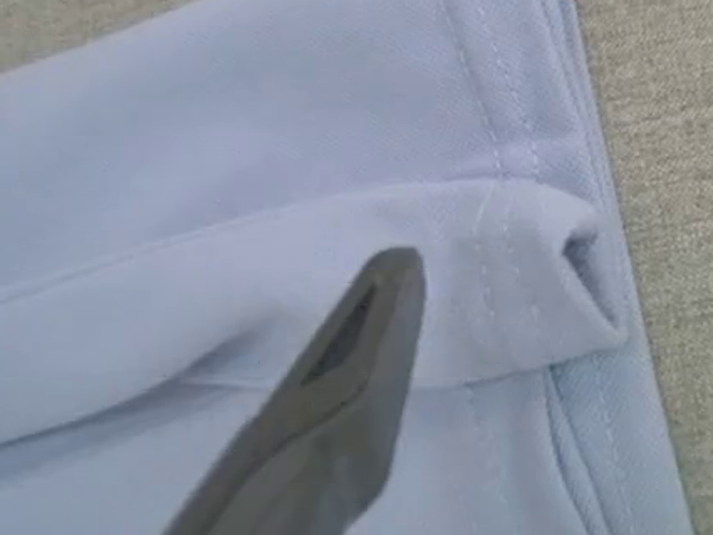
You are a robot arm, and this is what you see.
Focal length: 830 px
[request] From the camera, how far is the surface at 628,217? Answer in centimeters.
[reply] Roughly 13.4 cm.
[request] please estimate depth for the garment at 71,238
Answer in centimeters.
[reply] Roughly 17.6 cm.
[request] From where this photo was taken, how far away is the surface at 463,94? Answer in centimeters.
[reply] Roughly 14.1 cm.
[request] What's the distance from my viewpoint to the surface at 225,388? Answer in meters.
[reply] Roughly 0.161 m.
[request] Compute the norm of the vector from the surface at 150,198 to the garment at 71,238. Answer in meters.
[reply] Roughly 0.018 m.
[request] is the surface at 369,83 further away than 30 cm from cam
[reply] No.
